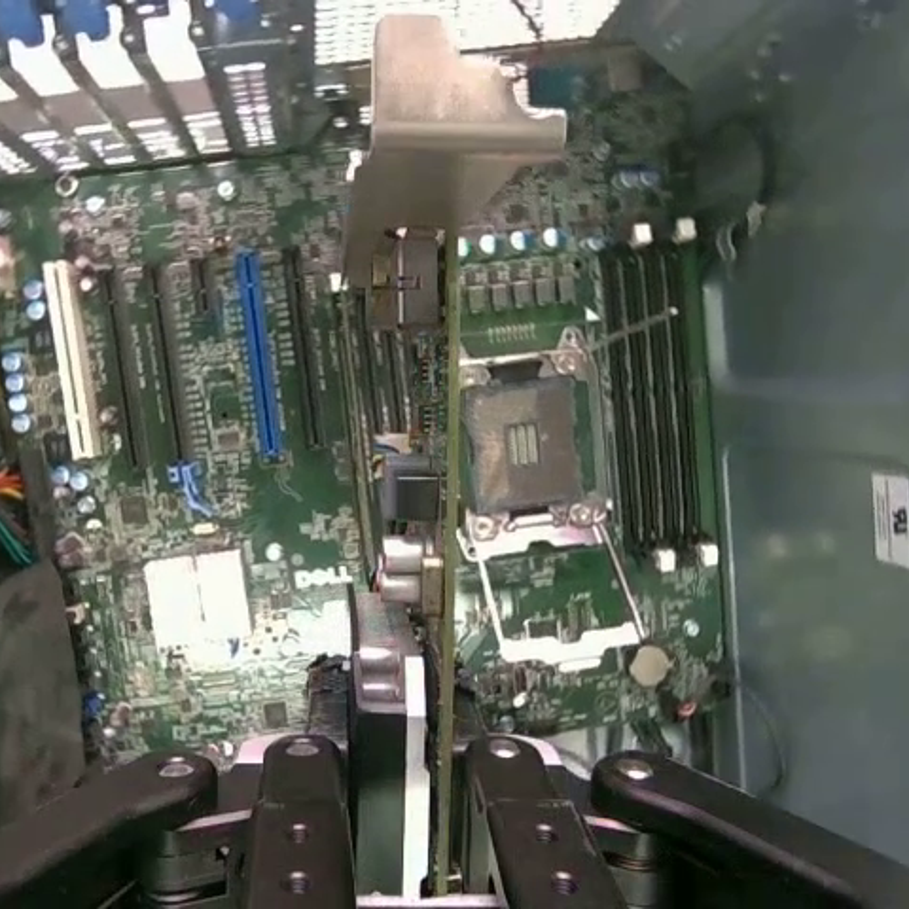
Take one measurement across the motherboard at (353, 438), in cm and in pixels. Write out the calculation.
Actual span ≈ 30.4 cm
Endpoints: (51, 494), (705, 374)
Span in pixels = √((705 − 51)² + (494 − 374)²) = 665 px
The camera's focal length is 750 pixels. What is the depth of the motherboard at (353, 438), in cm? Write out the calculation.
Distance from the camera = focal length × actual span ÷ span in pixels = 750 × 30.4 ÷ 665 = 34.3 cm
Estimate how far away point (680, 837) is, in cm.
9.1
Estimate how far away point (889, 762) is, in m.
0.253
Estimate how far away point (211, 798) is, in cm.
9.7
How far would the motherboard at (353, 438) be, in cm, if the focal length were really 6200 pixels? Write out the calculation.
Distance from the camera = focal length × actual span ÷ span in pixels = 6200 × 30.4 ÷ 665 = 283.4 cm
